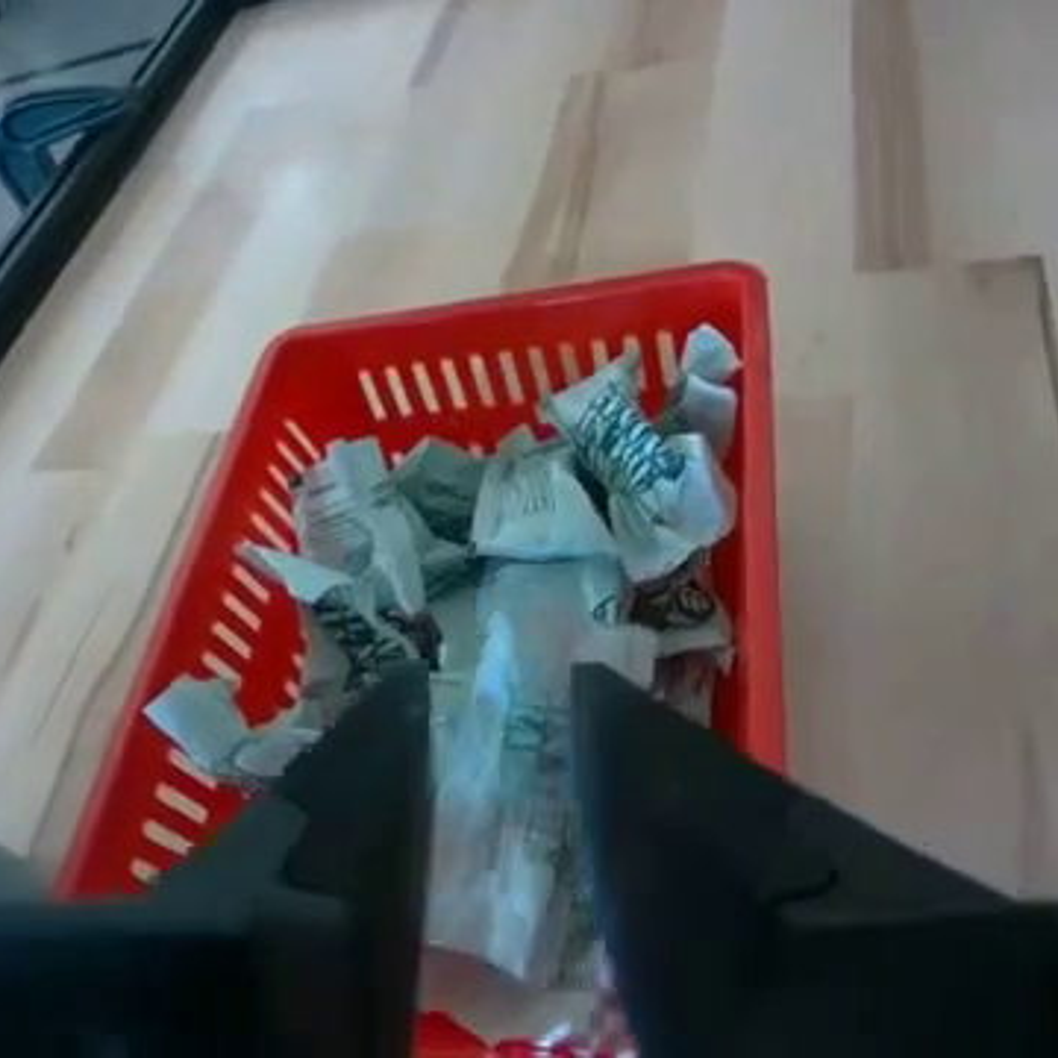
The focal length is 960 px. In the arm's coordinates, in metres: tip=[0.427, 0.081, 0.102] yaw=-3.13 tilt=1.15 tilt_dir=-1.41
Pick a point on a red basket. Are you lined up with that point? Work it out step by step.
Red basket: pixel (436, 371)
Where the gripper would land if it went straight down: (630, 977)
Error right in the image ≈ -0.017 m
Error up in the image ≈ 0.120 m
Image right, in the arm's axes = (cos(yaw), sin(yaw)) = (cos(-3.13), sin(-3.13)) = (-1.000, -0.012)
Image up, in the arm's axes = (-sin(yaw), cos(yaw)) = (0.012, -1.000)
Move = error right × image right + error up × image up = -0.017 × (-1.000, -0.012) + 0.120 × (0.012, -1.000) = (0.018, -0.120) m
Goal = tip + move = (0.427, 0.081) + (0.018, -0.120) = (0.445, -0.039) m
Distance to move = √(0.018² + (-0.120)²) = 0.121 m
Lined up (within 0.02 m)? 0.121 ≥ 0.02, so no
